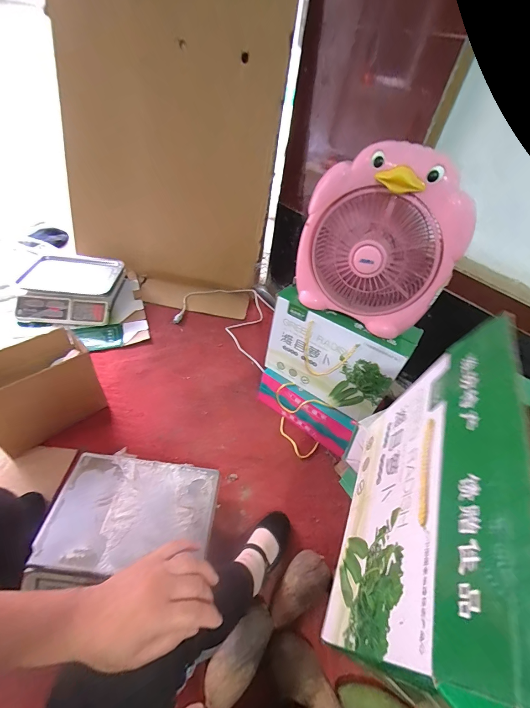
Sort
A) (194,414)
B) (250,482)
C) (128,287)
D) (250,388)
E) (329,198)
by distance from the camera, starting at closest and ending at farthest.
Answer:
(329,198) < (250,482) < (194,414) < (250,388) < (128,287)

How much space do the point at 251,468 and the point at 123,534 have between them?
355mm

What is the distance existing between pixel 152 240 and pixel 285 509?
1261 millimetres

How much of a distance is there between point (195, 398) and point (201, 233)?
792 mm

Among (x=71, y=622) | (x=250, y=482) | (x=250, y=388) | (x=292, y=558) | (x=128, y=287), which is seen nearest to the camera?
(x=71, y=622)

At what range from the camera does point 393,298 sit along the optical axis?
2.565 ft

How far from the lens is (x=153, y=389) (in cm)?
102.3

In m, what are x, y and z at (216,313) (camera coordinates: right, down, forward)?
(-0.220, -0.185, 1.379)

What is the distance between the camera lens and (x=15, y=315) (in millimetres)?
1205

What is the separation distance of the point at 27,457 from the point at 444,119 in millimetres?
1404

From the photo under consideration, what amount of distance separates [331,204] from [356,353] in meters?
0.346

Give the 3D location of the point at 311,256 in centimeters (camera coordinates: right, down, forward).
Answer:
(11.4, -23.9, 74.4)

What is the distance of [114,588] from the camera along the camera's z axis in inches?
11.91

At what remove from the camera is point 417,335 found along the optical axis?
29.91 inches

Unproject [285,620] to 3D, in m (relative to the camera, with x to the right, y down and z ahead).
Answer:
(0.042, 0.538, 0.615)

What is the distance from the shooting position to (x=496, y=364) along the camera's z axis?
1.058 ft

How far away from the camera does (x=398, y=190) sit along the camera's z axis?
56.0 cm

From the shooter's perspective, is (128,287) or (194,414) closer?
(194,414)

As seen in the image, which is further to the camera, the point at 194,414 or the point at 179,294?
the point at 179,294

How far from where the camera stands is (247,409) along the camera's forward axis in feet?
3.328

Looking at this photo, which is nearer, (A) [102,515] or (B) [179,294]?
(A) [102,515]

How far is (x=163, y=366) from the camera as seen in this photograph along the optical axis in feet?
3.643

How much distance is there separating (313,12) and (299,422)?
1.222 meters
